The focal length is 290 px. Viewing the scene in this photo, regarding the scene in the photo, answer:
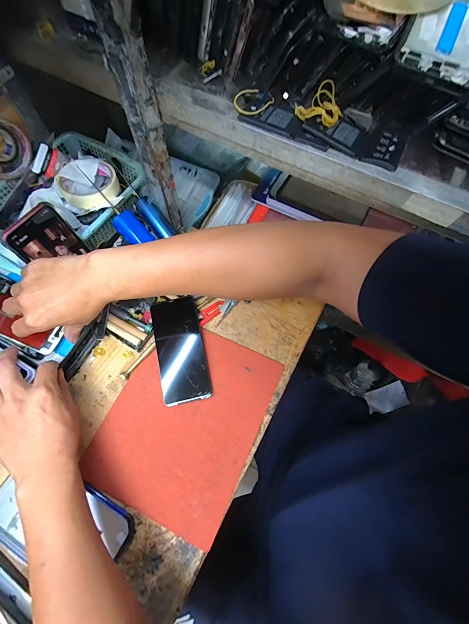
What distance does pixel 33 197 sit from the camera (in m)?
0.461

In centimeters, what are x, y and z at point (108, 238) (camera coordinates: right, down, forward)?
(-22.1, -12.9, 50.3)

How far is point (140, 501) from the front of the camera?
1.211 feet

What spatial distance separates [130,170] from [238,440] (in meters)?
0.486

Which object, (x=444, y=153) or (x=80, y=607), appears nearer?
(x=80, y=607)

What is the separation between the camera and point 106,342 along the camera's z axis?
1.487ft

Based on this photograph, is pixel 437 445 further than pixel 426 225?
No

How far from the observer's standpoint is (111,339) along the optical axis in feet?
1.488

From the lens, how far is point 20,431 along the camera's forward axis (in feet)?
1.015

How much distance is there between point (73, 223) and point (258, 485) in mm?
584

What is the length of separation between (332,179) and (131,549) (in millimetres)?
499

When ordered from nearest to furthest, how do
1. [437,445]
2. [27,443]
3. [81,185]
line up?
[437,445] < [27,443] < [81,185]

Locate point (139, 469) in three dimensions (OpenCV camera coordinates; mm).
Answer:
(-127, 211, 382)

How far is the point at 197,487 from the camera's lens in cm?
37.5

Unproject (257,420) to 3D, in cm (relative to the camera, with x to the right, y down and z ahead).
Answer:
(3.3, 15.6, 41.2)

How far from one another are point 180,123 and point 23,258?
10.47 inches

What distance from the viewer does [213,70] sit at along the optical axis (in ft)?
1.135

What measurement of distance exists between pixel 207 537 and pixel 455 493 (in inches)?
11.12

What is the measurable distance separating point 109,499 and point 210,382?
7.64 inches

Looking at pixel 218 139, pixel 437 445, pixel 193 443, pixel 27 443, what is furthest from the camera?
pixel 193 443

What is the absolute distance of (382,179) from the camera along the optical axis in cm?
28.9

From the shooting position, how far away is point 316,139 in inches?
11.82
